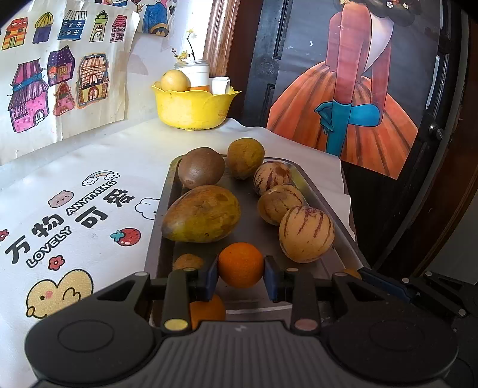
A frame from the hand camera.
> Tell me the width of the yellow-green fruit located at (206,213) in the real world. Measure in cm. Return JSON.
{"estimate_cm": 6.5}
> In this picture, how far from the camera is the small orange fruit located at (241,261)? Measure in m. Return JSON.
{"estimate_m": 0.134}
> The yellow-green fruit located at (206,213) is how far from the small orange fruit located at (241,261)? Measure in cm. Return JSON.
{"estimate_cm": 6.0}
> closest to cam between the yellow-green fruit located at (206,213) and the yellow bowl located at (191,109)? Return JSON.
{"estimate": "yellow-green fruit"}
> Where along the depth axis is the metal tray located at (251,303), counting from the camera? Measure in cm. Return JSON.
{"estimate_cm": 16.2}
